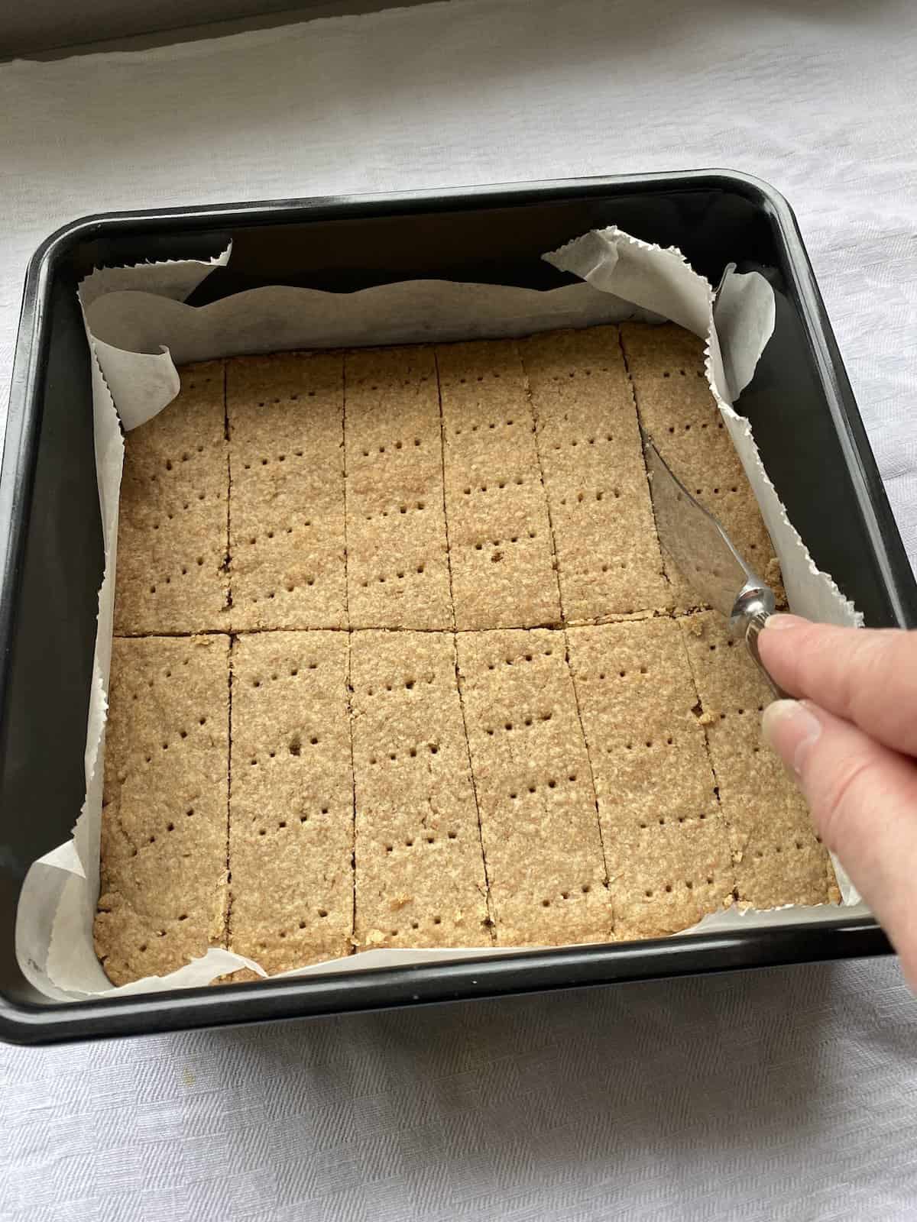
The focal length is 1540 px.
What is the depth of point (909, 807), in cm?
31.5
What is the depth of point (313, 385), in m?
0.49
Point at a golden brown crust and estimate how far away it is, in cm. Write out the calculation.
Position in the image: (383, 660)
Opposite edges: (114, 721), (774, 574)
Size in pixels = √((774 - 114)² + (721 - 574)²) = 676 px
Physical size ≈ 19.5 cm
Distance = focal length × physical size / size in pixels = 1540 × 19.5 / 676 = 44.4 cm
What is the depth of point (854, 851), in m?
0.32
